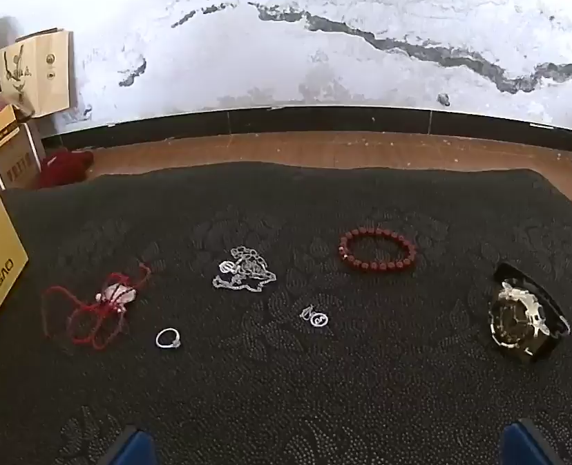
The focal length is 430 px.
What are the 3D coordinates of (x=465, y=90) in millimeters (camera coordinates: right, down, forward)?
(692, -597, 1523)

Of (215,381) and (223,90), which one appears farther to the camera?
(223,90)

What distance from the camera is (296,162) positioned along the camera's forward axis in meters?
1.490

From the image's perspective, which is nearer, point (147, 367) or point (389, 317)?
point (147, 367)

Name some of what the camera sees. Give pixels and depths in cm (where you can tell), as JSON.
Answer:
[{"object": "red bead bracelet", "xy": [378, 250]}, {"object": "silver ring", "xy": [167, 338]}, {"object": "gold-faced watch", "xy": [521, 323], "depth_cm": 26.9}, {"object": "red cord necklace", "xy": [94, 307]}, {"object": "silver chain", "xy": [245, 271]}, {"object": "small silver pendant", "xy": [314, 316], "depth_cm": 32.6}]

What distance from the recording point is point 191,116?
5.517 feet

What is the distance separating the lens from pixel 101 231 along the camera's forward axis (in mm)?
447

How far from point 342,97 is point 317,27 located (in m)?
0.302

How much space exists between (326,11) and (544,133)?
3.390 ft

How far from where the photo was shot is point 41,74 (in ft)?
4.615

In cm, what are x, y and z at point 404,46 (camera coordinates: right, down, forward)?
(42.3, -72.4, 146.1)

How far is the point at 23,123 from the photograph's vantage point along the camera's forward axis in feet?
4.558

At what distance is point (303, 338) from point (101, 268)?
0.223 metres

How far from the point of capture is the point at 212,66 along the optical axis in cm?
156.2

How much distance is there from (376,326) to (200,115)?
1533 mm

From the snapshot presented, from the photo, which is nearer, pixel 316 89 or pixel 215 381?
pixel 215 381

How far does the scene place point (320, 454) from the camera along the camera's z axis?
0.235 m

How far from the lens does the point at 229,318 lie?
0.332m
